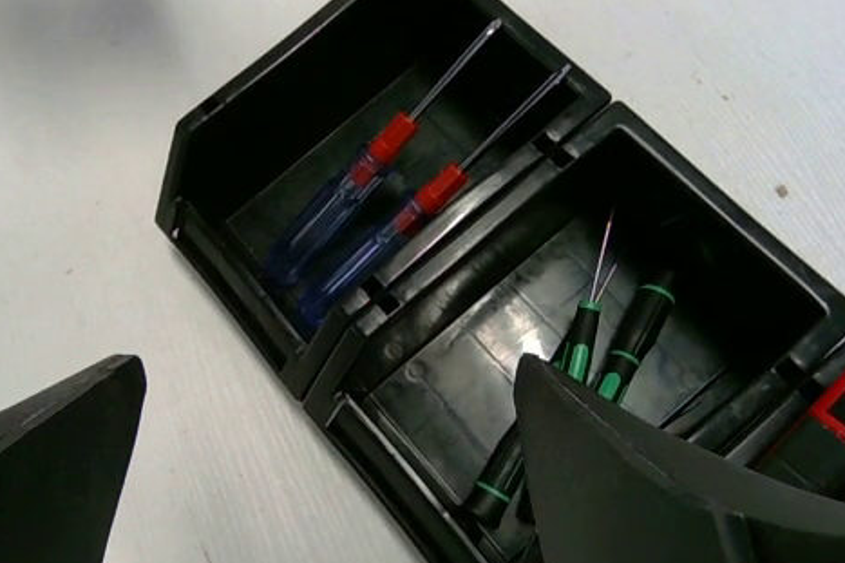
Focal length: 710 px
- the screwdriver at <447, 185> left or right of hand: right
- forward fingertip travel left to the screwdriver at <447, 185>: 0.151 meters
